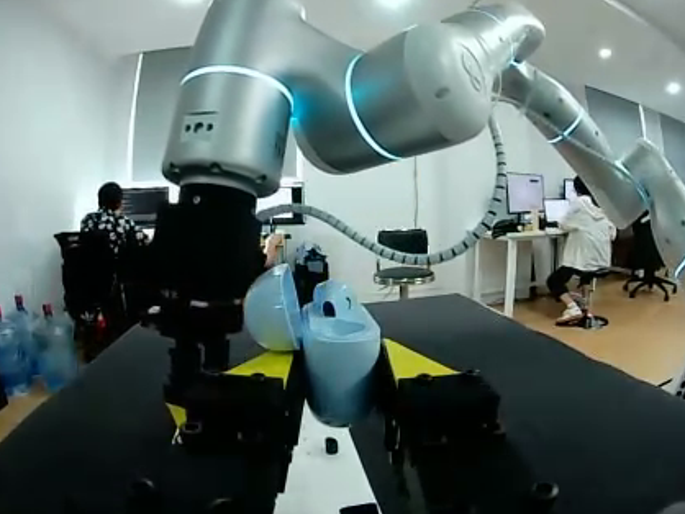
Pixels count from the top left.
**Question:** Which is more close to camera, the spot at [367, 198] or the spot at [366, 508]?
**Answer:** spot at [366, 508]

**Question:** In this image, is the spot at [148, 333] over 9 inches away from the camera? (yes/no)
**Answer:** yes

**Question:** Work out how far the spot at [287, 236] is from the camera's viewpoint. (Unit: inches) Number only.
**Answer:** 106.5

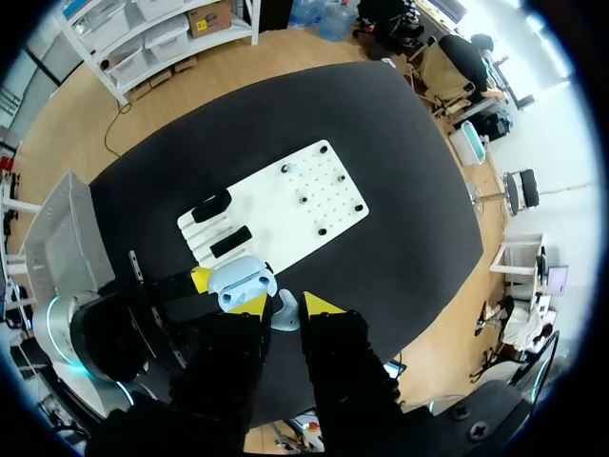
**Question:** Which is more close to camera, the spot at [428, 173] or the spot at [179, 284]?
**Answer:** spot at [179, 284]

**Question:** In this image, is the spot at [204, 132] over 6 inches away from the camera? (yes/no)
**Answer:** yes

**Question:** Work out how far the spot at [338, 89] is from the camera's viewpoint. (Unit: inches) Number only.
**Answer:** 14.5

